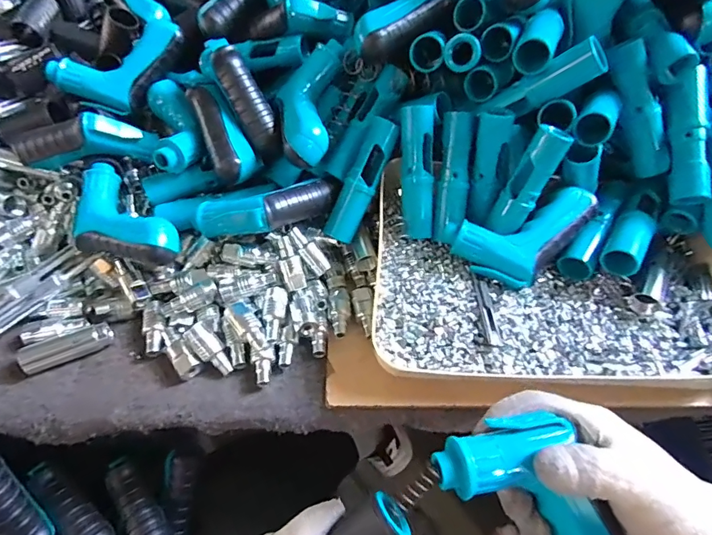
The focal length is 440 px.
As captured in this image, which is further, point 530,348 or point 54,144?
point 54,144

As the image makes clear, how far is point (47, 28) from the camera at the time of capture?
0.51 meters

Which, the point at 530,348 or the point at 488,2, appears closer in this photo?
the point at 530,348

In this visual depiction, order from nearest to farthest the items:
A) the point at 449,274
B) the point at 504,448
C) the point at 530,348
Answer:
the point at 504,448 < the point at 530,348 < the point at 449,274

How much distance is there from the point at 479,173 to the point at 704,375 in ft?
0.82

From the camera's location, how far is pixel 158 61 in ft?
1.55

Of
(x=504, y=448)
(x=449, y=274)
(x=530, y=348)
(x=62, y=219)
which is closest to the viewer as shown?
(x=504, y=448)

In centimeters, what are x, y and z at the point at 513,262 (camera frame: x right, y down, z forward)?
(13.4, -0.4, 37.2)

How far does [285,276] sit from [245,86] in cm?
18.8

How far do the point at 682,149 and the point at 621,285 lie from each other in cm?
13.0

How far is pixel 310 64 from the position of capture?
43.4 cm

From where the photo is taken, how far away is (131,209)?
444 millimetres

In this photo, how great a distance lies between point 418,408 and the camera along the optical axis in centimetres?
37.5

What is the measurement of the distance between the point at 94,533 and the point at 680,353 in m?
0.56

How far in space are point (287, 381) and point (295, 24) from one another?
0.36 metres

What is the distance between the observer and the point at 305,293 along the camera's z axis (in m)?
0.42

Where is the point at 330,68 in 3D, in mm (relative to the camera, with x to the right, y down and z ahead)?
(-26, -199, 435)

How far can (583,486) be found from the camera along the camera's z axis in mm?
232

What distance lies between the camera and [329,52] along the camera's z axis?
1.408ft

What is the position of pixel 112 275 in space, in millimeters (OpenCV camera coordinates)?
(-238, 8, 426)

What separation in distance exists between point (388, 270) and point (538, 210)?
15.0cm

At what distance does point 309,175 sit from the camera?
1.501 feet

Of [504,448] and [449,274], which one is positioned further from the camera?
[449,274]
